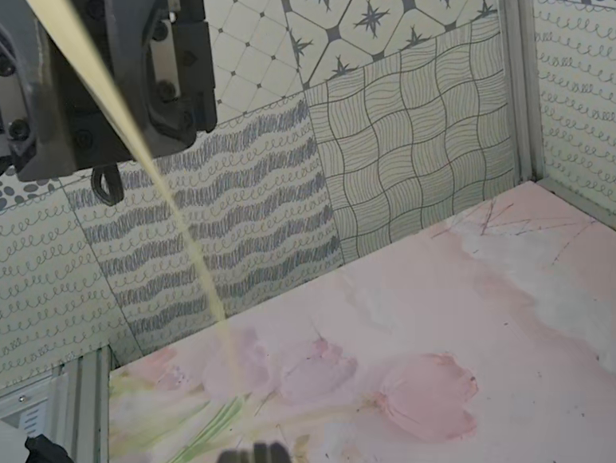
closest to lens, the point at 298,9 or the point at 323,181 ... The point at 298,9.
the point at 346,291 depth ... 80.0 cm.
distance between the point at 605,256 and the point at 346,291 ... 33.2 cm.
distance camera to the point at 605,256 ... 73.6 cm.
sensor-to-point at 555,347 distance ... 64.9 cm.
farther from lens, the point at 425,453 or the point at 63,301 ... The point at 63,301.
